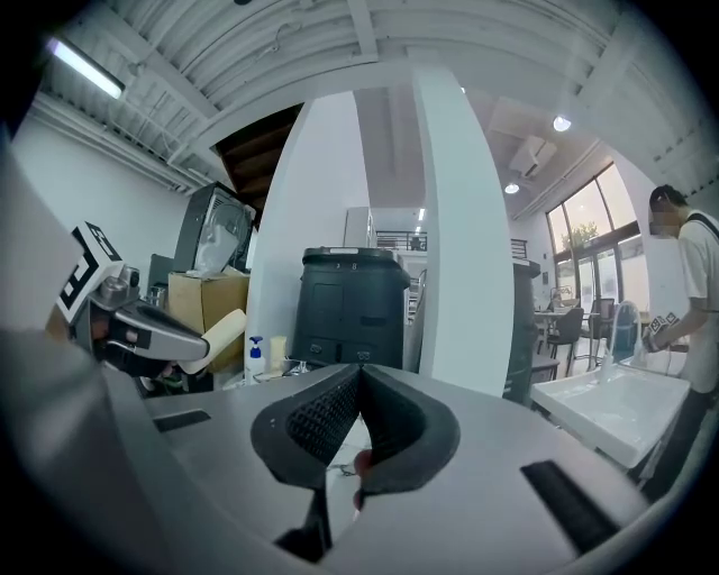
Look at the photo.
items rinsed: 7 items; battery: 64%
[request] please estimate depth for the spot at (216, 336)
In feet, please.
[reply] 0.5
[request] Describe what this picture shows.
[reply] A fisheye view past a gripper's dark jaws shows a white-walled indoor space with a large dark container, a cardboard box on the left, and a person standing by a white sink on the right.
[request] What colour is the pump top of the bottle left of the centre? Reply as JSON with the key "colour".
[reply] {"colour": "blue"}
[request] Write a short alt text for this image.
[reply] Wide-angle gripper view of a bright indoor space with a person at a white sink.
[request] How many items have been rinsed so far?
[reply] 7 items have been rinsed so far.
